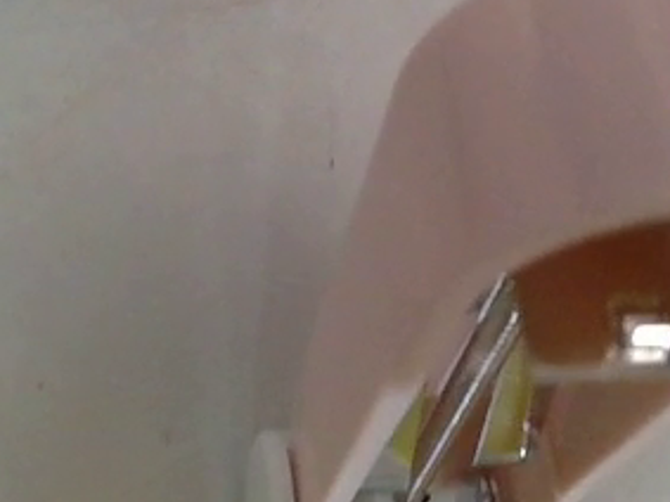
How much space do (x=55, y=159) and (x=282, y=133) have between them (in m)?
0.025

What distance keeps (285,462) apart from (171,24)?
5.0cm

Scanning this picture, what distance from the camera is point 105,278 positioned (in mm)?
102

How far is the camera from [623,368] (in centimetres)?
5.0

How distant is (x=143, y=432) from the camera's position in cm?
10.3

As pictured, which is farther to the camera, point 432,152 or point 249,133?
point 249,133

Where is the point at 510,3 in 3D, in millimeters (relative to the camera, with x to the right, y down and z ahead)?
(10, -13, 50)

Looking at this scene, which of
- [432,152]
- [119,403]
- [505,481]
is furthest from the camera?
[119,403]

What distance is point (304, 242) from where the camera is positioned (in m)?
0.107

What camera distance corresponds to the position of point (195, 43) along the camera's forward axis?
10.5cm

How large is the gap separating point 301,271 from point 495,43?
6.0 cm

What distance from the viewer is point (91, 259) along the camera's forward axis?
0.335 feet

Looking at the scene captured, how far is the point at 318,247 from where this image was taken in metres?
0.107

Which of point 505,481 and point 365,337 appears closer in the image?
point 365,337

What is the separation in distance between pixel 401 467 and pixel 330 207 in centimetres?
3.6

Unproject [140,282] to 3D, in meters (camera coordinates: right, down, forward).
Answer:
(-0.021, 0.004, 0.103)

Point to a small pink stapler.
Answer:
(585, 143)

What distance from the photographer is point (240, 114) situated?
0.106 metres
